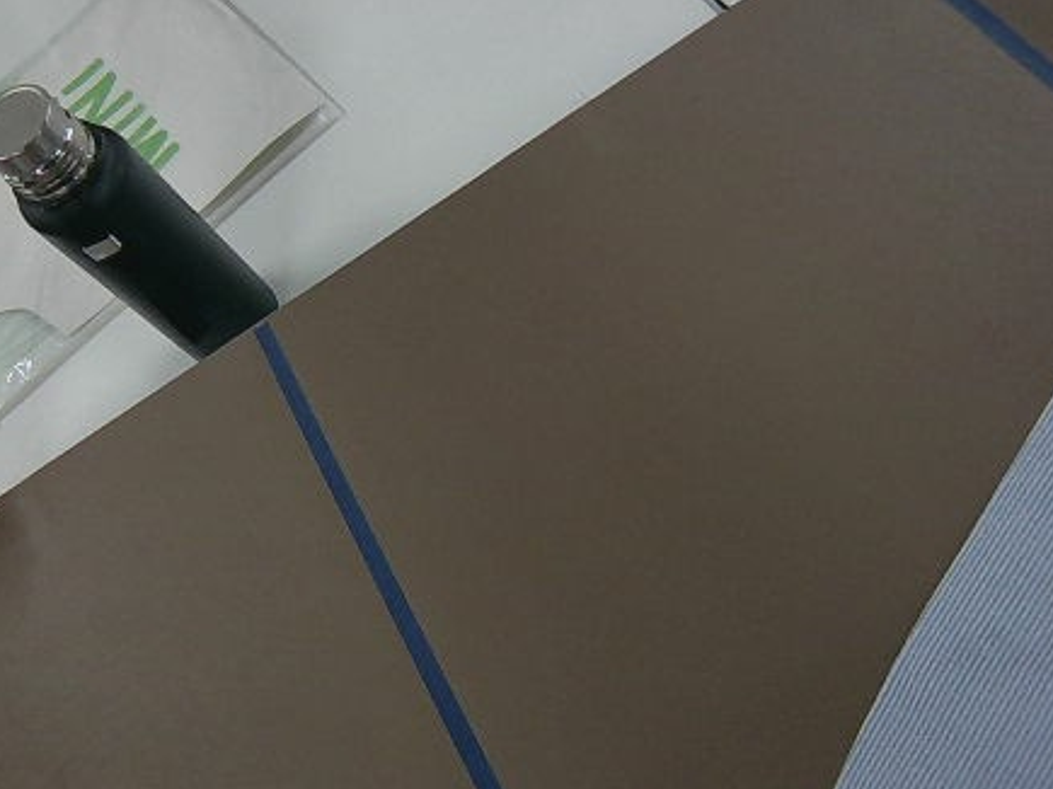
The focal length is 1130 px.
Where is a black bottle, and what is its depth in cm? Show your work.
Position in the image: (88, 192)
Opposite edges: (76, 262), (161, 177)
Size in pixels = √((161 - 76)² + (262 - 177)²) = 120 px
Actual size ≈ 6.8 cm
Distance = focal length × actual size / size in pixels = 1130 × 6.8 / 120 = 64.0 cm
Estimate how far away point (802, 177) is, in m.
0.561
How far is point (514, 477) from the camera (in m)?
0.546
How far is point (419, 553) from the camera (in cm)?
54.7
